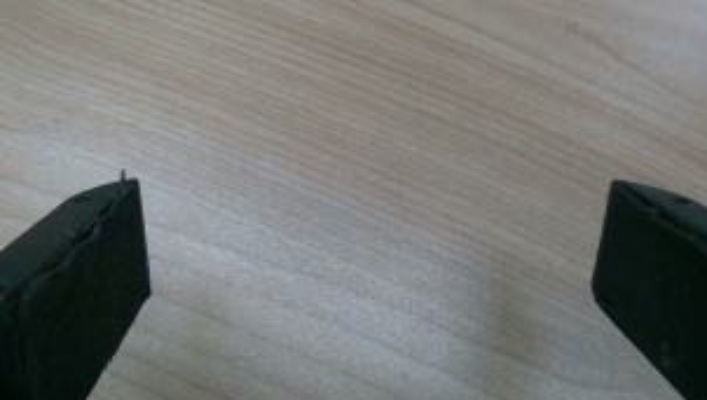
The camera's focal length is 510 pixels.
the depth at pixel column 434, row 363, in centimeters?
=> 11.7 centimeters
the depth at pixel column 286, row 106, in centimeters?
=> 13.8 centimeters
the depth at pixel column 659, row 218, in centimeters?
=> 7.9 centimeters
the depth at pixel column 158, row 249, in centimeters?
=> 12.3 centimeters
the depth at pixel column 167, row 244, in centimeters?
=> 12.3 centimeters
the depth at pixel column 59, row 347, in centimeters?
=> 6.4 centimeters
